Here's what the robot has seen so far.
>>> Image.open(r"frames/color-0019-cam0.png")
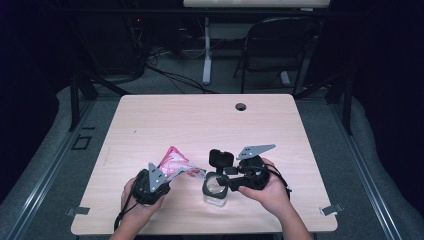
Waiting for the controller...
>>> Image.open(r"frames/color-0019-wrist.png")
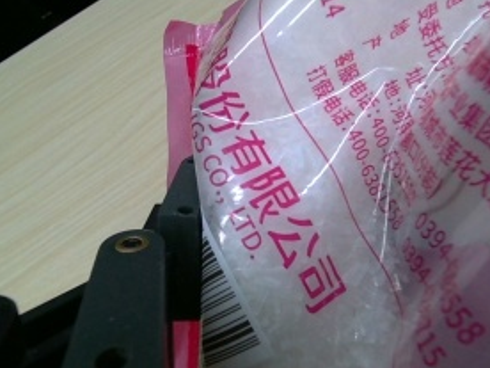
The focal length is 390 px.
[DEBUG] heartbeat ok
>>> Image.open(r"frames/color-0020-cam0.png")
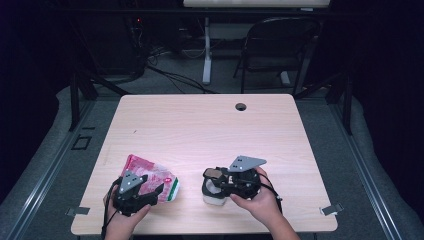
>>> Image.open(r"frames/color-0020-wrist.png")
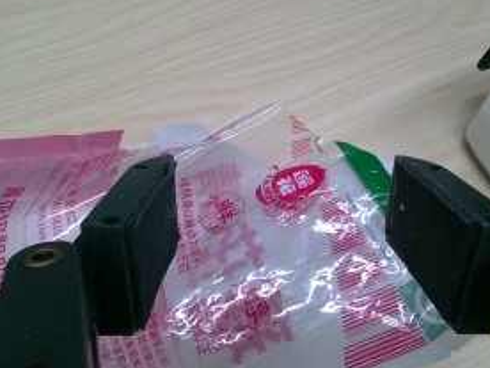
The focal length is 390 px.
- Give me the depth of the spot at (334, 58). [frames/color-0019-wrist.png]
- 8.9 cm
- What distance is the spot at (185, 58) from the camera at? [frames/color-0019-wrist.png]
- 13.6 cm
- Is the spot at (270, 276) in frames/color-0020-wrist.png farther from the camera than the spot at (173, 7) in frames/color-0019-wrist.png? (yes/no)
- no
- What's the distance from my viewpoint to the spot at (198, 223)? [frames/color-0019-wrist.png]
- 8.1 cm
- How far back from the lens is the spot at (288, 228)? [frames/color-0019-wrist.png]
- 8.1 cm
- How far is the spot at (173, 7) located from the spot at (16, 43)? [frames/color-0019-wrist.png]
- 128.1 cm
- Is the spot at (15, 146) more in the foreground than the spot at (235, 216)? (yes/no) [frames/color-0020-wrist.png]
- no
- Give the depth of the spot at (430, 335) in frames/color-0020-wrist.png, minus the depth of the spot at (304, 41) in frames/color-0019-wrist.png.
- 2.8 cm
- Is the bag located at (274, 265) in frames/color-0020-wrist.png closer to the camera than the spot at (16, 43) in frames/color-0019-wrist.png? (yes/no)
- yes
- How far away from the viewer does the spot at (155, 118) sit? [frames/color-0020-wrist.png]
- 23.9 cm
